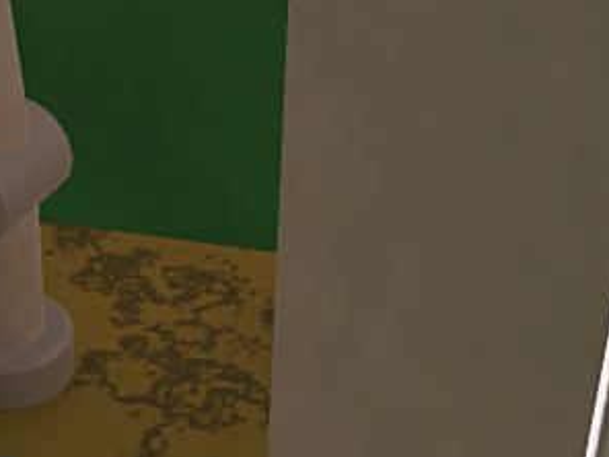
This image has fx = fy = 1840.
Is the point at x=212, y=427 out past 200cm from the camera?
No
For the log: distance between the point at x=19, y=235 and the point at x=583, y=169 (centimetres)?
70.4cm
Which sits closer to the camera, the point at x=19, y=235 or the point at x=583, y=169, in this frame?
The point at x=583, y=169
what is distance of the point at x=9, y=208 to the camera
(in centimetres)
96.6cm
